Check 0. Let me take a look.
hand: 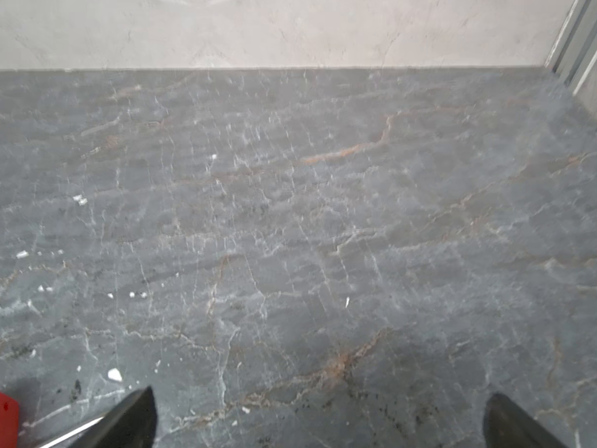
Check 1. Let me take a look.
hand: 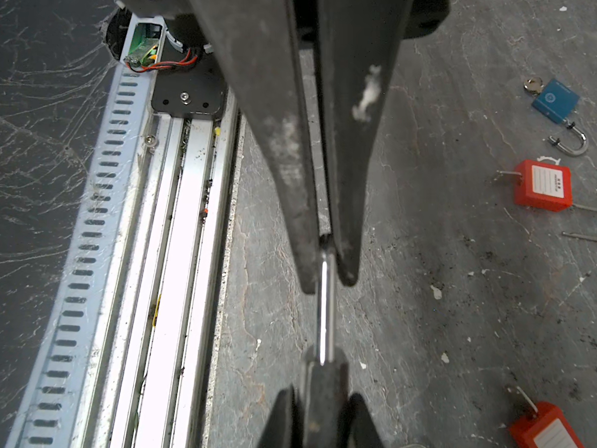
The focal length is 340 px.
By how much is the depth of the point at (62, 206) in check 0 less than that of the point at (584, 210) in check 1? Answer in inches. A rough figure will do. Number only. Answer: 2
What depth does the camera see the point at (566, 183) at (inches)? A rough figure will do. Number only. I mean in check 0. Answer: 10
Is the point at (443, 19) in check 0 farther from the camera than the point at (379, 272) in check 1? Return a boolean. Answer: true
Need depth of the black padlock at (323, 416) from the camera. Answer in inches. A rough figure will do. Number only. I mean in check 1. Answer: 3
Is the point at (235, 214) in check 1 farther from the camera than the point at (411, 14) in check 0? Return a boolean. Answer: false
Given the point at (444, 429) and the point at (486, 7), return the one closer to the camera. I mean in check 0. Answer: point at (444, 429)
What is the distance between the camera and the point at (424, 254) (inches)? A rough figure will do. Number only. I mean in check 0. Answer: 9
